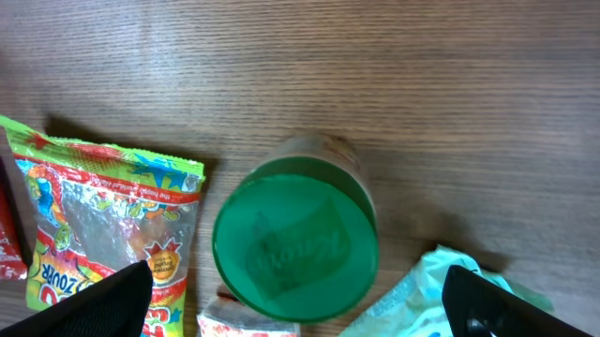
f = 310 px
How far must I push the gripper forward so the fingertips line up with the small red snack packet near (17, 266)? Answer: 12.1 centimeters
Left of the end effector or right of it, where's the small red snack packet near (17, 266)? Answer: left
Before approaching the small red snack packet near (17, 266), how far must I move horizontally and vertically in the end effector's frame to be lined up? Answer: left: 23.4 centimeters, then down: 10.9 centimeters
